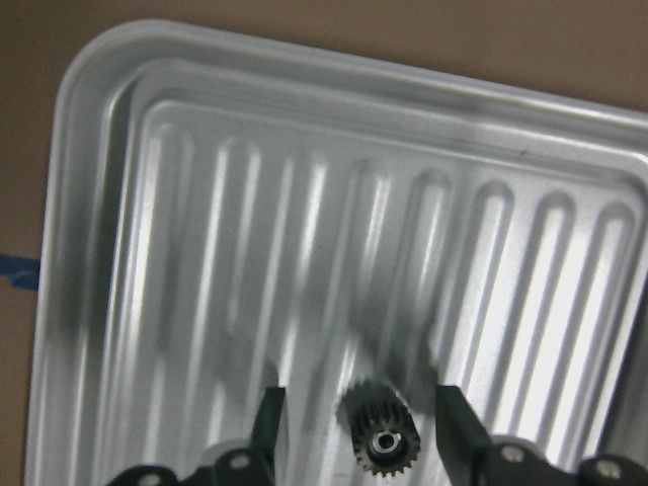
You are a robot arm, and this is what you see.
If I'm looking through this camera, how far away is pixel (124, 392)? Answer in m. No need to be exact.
0.15 m

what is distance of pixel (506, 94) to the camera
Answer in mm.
136 mm

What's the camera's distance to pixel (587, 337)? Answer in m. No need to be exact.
0.16 m

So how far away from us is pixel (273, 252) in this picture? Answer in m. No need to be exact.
0.15 m

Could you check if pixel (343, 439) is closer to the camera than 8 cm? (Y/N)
N

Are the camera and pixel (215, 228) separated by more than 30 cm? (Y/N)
N

